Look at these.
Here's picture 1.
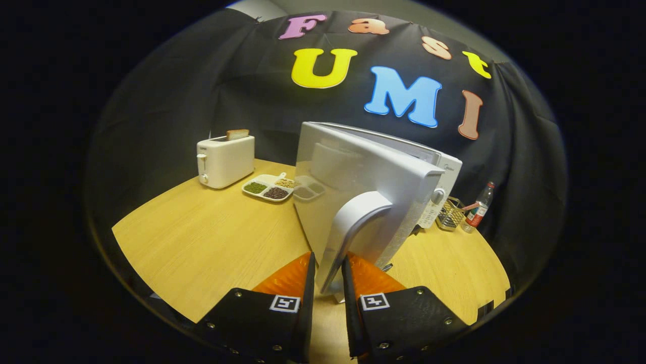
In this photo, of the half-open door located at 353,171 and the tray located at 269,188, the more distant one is the tray.
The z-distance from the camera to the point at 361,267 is 4.3 inches.
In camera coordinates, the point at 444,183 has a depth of 12.8 inches.
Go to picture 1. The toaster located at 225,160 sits 16.6 inches from the camera.
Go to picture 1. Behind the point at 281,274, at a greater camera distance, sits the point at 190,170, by 22.8 inches.
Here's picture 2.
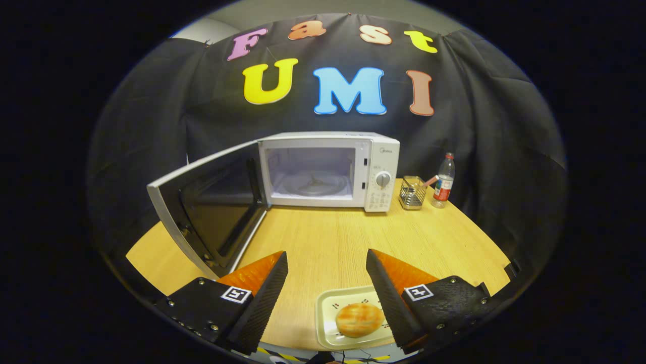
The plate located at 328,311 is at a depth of 7.5 inches.
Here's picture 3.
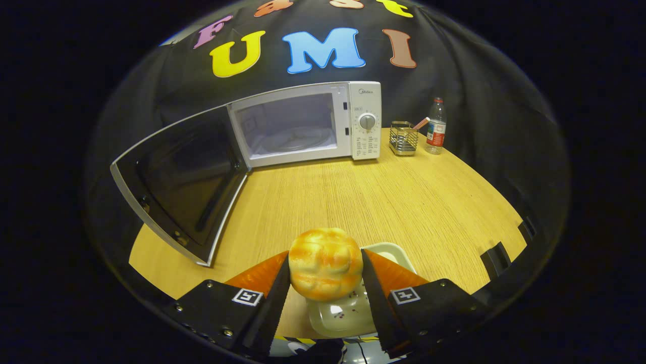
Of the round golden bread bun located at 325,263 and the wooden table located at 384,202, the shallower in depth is the round golden bread bun.
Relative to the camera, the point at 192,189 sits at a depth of 8.6 inches.
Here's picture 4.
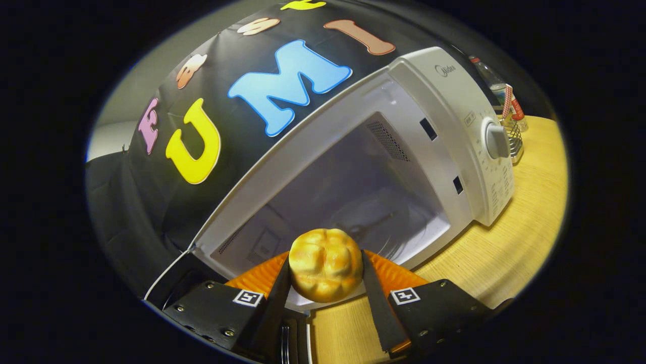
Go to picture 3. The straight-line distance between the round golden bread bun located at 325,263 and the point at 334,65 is 30.4 inches.
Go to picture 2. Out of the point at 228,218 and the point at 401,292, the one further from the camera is the point at 228,218.
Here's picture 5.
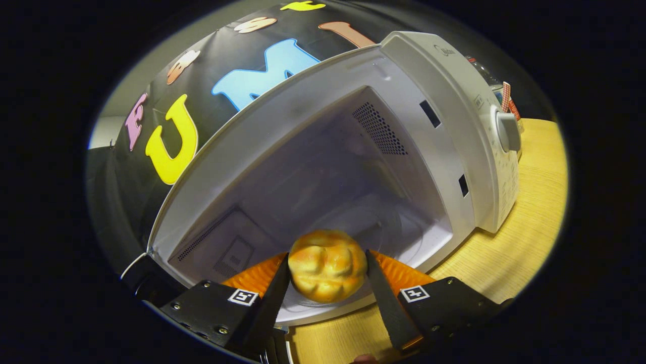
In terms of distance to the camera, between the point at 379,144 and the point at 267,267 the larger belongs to the point at 379,144.
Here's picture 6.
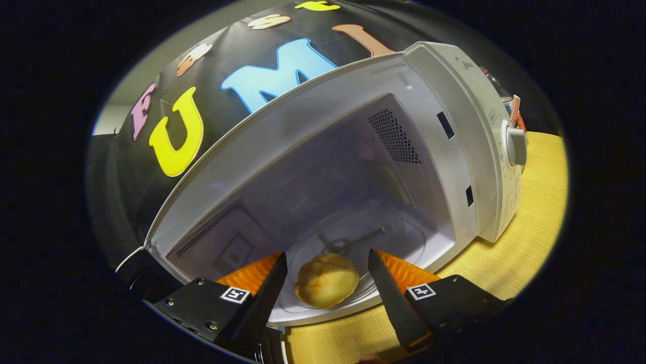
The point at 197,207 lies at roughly 3.4 inches from the camera.
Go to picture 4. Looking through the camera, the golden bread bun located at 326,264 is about 4.2 inches away.
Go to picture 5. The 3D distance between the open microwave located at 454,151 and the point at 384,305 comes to 5.8 inches.
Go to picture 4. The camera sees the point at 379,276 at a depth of 3.6 inches.
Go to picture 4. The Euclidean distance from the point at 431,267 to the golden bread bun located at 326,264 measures 7.4 inches.
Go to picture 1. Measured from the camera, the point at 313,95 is 25.2 inches away.
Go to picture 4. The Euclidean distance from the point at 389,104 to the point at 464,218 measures 7.7 inches.
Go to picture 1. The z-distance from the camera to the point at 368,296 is 2.7 inches.
